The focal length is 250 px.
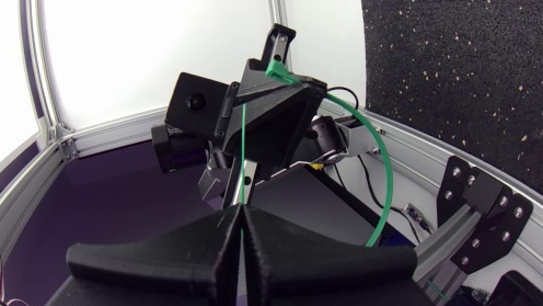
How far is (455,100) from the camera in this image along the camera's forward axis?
0.285 meters

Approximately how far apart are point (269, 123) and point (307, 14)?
55.9cm

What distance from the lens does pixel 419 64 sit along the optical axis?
328 mm

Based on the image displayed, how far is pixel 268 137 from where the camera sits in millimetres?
166

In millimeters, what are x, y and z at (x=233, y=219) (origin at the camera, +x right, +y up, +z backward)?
(-13, -23, -82)

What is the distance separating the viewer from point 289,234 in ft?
0.219

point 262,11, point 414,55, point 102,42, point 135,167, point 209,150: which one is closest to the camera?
point 209,150

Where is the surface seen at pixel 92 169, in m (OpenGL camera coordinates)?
(-2.115, -0.217, -2.408)

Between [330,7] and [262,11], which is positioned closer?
[330,7]

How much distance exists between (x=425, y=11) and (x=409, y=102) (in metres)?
0.156

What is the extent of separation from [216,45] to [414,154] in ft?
1.968

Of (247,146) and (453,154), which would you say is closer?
(247,146)

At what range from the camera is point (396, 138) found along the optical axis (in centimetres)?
40.3

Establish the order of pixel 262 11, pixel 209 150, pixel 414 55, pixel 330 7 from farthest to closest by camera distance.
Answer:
pixel 262 11, pixel 330 7, pixel 414 55, pixel 209 150

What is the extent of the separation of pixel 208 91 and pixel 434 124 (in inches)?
13.50

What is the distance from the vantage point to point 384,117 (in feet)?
1.440

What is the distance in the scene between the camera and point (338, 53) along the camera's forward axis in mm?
529

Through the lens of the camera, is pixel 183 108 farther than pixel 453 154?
No

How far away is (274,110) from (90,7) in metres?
0.731

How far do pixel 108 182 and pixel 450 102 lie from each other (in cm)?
290.8

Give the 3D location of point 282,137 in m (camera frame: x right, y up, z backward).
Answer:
(0.008, 0.010, -0.166)

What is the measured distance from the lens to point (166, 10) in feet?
1.900

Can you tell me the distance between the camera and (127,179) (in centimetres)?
240.0
